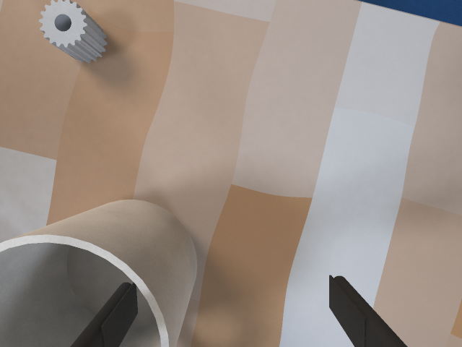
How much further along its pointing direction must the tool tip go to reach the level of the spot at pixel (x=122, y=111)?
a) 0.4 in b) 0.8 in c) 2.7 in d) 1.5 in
c)
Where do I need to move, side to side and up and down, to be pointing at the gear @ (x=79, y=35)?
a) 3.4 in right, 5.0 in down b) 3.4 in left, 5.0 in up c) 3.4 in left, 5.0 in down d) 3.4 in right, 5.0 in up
b)
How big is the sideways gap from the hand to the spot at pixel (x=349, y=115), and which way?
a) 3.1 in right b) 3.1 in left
a)
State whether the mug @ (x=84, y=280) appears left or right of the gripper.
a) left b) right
a)
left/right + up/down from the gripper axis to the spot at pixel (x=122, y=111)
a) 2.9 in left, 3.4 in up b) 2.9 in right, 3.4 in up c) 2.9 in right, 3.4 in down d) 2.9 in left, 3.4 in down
a)
